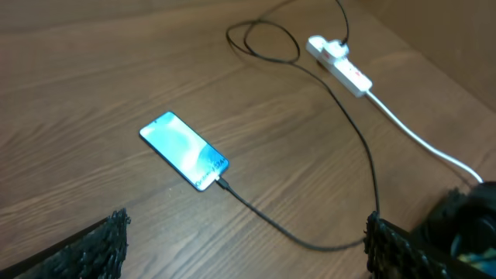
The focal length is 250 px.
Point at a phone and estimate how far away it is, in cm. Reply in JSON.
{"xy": [191, 156], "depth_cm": 44.0}
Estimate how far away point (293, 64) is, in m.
0.649
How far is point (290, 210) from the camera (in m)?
0.437
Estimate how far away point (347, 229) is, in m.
0.441
